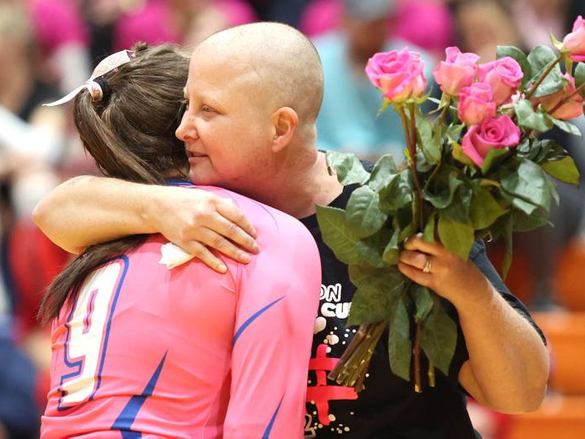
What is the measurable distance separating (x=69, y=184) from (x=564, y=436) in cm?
484

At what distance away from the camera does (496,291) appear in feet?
12.3

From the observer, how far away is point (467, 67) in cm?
349

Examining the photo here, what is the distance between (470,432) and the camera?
4.16m

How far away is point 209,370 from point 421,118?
22.1 inches

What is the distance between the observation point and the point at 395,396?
4.10 m

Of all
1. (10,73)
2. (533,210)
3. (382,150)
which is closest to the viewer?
(533,210)

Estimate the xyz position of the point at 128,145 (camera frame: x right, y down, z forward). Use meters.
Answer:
(-0.30, -0.14, 4.03)

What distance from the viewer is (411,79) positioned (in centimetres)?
343

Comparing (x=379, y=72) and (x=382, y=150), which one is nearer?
(x=379, y=72)

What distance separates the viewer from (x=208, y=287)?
3658mm

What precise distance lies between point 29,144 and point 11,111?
479 mm

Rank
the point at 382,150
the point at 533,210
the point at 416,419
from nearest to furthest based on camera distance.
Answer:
the point at 533,210 < the point at 416,419 < the point at 382,150

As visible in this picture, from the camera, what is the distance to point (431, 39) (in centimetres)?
1089

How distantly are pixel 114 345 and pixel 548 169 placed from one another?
791 mm

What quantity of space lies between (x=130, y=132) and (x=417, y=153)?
67cm

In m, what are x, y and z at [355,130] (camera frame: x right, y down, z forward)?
(0.26, -0.37, 8.98)

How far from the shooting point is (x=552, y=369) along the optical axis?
860 centimetres

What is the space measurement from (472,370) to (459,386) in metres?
0.24

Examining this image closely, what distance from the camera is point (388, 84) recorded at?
3431 mm

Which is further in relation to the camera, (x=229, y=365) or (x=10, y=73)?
(x=10, y=73)

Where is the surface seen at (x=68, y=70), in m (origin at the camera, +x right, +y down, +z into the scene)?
(-1.16, -0.77, 11.22)

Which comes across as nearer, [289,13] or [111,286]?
[111,286]
